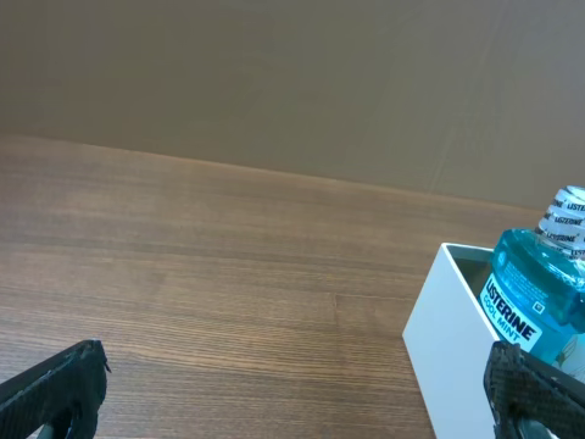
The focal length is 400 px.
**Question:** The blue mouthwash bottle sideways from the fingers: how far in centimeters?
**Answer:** 14.9 right

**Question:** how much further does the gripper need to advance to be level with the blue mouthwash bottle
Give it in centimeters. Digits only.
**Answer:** 12.2

